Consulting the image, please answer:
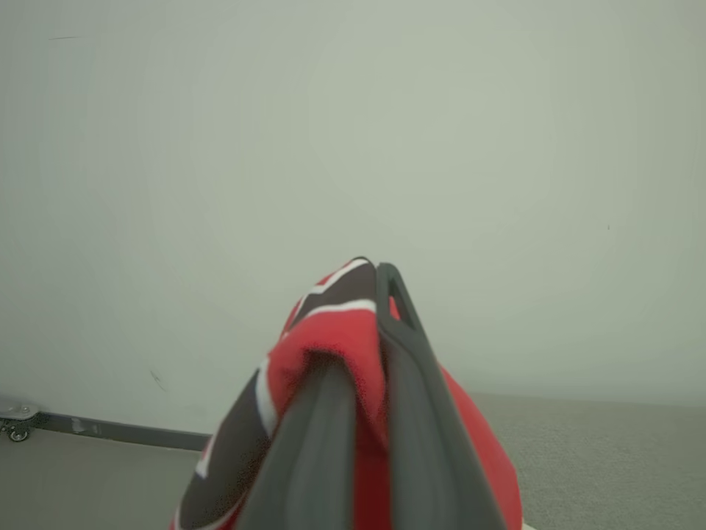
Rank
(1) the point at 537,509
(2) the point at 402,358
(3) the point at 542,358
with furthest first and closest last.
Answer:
(3) the point at 542,358, (1) the point at 537,509, (2) the point at 402,358

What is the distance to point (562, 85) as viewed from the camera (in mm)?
615

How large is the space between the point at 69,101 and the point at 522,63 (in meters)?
0.82

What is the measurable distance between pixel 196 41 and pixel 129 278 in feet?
1.56

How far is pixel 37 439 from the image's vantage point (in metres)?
0.84

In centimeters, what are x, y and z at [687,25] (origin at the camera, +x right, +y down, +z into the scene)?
(52.8, -37.8, 57.3)

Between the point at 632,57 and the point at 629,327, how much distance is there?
1.574 ft

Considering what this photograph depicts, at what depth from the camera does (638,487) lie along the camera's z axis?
37.7cm

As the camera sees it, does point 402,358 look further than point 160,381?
No

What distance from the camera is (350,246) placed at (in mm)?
716

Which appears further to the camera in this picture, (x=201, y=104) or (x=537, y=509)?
(x=201, y=104)

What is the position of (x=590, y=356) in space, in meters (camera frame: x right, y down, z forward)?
(0.483, 0.186, 0.721)

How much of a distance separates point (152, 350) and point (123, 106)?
49.8 centimetres

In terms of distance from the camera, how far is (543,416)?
50.9 cm

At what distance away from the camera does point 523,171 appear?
2.145 ft

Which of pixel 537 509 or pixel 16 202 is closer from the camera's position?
pixel 537 509

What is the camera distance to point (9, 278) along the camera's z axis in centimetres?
79.4

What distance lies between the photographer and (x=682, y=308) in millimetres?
682

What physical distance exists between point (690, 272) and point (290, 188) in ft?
2.51

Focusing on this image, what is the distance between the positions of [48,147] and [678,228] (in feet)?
3.94

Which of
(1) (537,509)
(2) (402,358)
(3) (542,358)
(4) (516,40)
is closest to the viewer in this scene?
(2) (402,358)

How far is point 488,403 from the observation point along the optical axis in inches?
21.36

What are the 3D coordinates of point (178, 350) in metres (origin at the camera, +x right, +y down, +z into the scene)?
(-0.389, 0.190, 0.805)
